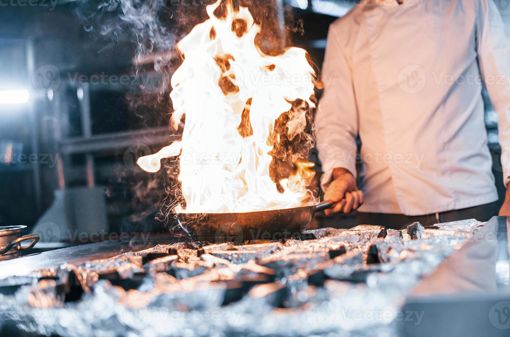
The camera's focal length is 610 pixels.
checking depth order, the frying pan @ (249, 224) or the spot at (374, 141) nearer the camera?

Looks like the frying pan @ (249, 224).

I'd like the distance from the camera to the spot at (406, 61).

I'd say 1.93 m.

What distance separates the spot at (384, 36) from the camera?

Its depth is about 1.95 m.

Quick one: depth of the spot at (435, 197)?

I'd say 1.86 m.

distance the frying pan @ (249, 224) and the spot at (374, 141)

Just about 0.81 m.

